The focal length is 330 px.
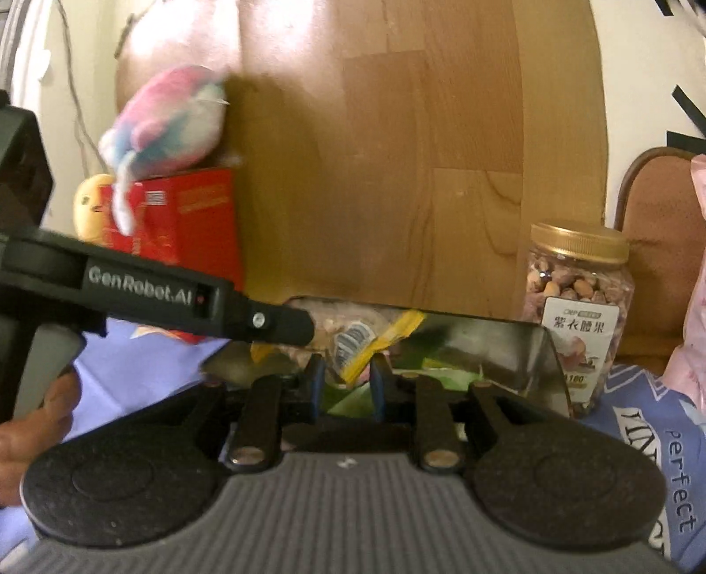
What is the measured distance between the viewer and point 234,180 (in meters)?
0.411

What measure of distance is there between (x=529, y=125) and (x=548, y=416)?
27.7 centimetres

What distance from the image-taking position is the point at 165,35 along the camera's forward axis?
0.365m

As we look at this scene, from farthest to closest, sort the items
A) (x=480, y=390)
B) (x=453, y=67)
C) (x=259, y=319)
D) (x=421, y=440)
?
1. (x=453, y=67)
2. (x=259, y=319)
3. (x=480, y=390)
4. (x=421, y=440)

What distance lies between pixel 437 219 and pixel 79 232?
1.812 ft

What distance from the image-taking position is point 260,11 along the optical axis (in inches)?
11.62

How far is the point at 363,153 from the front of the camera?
324 mm

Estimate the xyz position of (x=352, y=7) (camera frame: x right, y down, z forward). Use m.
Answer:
(0.008, -0.289, 0.253)

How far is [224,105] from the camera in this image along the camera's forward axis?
0.335m

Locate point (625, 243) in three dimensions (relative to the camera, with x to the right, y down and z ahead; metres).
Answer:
(0.209, -0.031, 0.177)

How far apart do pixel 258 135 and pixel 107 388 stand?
0.340 m

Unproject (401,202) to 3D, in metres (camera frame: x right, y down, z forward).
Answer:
(0.058, -0.084, 0.329)

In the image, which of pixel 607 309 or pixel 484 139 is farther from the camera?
pixel 484 139

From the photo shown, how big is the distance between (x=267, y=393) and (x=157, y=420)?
31 mm

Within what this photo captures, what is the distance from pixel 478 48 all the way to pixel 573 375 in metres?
0.294

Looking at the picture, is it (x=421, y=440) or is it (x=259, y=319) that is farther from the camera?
(x=259, y=319)

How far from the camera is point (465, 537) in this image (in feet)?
0.118

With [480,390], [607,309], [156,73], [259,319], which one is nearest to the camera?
[480,390]

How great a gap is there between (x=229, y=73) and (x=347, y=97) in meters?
0.182

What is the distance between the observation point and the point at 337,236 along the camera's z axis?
37.7cm

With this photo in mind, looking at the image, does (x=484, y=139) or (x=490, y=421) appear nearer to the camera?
(x=490, y=421)

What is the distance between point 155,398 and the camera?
0.256m

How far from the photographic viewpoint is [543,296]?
209 millimetres
